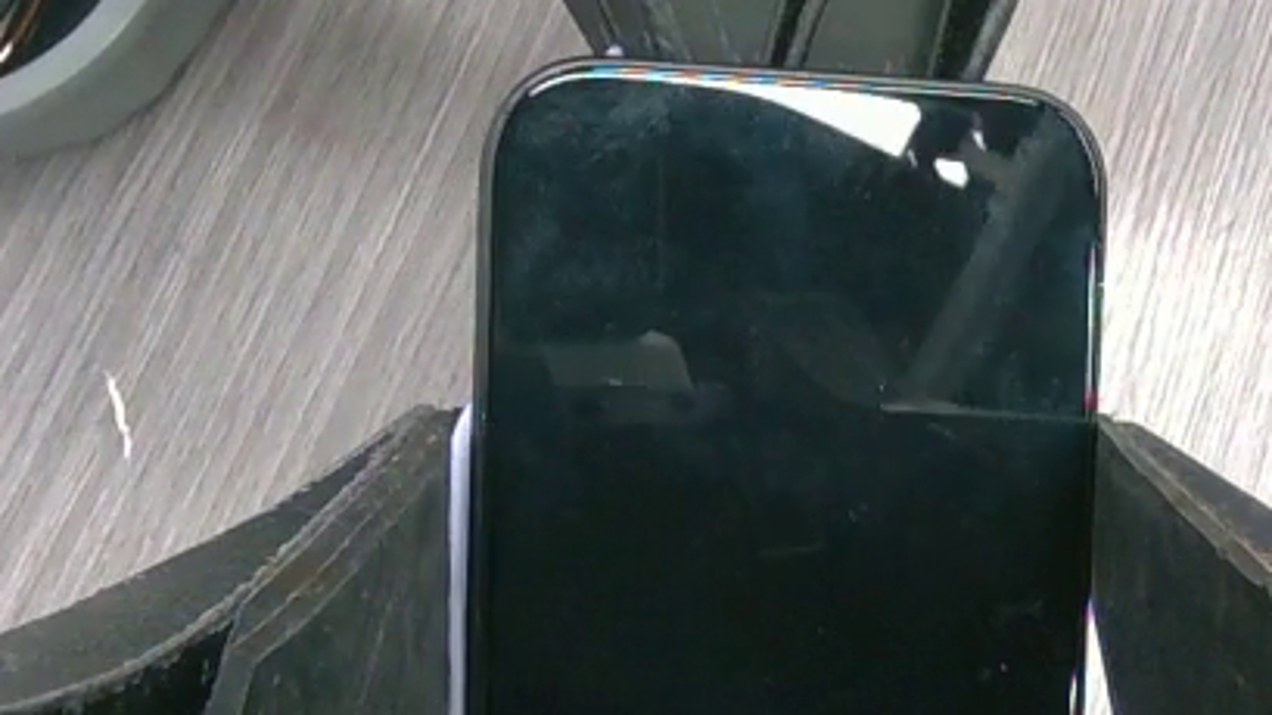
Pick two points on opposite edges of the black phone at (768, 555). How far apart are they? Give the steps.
Actual size ~ 6.8 cm
Edges: (470, 544), (1085, 567)
Apparent size = sqrt((1085 - 470)**2 + (567 - 544)**2) = 615 px
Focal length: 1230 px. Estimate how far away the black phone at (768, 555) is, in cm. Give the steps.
Depth = focal length * actual size / apparent size = 1230 * 6.8 / 615 = 13.6 cm
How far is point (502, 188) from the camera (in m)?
0.128
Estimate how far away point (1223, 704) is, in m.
0.100
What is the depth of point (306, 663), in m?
0.092
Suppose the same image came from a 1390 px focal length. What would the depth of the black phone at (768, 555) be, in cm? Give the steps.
Depth = focal length * actual size / apparent size = 1390 * 6.8 / 615 = 15.4 cm
